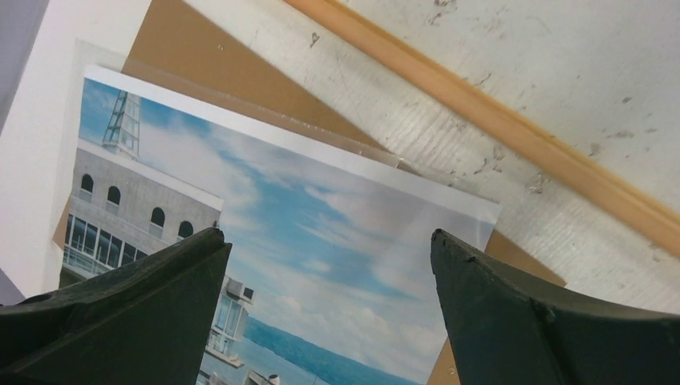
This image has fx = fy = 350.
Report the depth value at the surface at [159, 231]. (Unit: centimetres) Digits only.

33.7

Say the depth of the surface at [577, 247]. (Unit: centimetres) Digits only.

22.3

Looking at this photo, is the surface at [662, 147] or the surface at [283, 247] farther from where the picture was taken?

surface at [283, 247]

